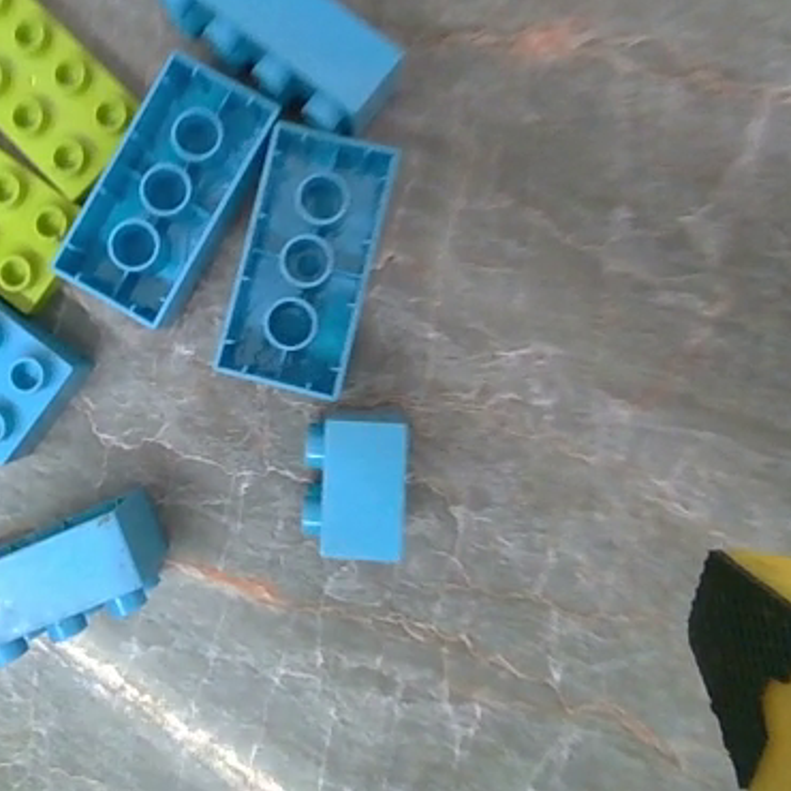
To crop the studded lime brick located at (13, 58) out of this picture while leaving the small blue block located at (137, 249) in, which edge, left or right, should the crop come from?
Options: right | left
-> left
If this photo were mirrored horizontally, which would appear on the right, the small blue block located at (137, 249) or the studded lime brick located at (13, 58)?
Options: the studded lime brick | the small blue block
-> the studded lime brick
